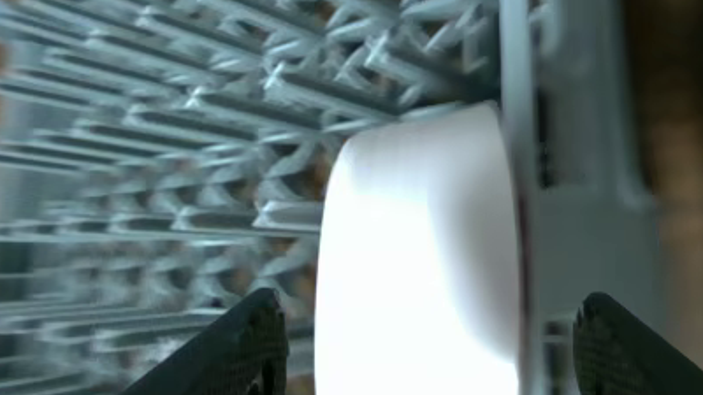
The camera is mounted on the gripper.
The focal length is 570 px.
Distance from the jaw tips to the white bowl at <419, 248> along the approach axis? 3.4 centimeters.
